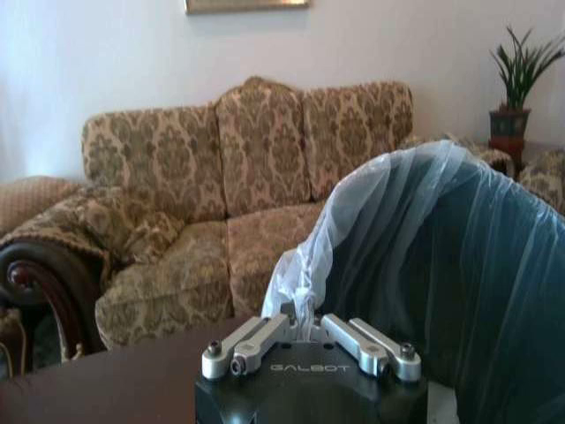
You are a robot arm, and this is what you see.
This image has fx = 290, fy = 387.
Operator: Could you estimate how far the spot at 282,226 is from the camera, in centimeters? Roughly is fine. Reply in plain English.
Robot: In this image, the depth of the spot at 282,226 is roughly 148 cm.
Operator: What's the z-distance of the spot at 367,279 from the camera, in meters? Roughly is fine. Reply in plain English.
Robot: The distance from the camera to the spot at 367,279 is 0.27 m.
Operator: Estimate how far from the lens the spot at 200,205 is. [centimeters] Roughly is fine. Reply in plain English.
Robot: The spot at 200,205 lies at roughly 169 cm from the camera.
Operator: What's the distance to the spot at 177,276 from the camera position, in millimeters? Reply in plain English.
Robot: The camera is separated from the spot at 177,276 by 1185 mm.
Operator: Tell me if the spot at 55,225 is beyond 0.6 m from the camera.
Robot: Yes.
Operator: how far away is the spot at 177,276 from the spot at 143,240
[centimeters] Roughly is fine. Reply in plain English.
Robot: A string stretched from the spot at 143,240 to the spot at 177,276 would measure 26 cm.
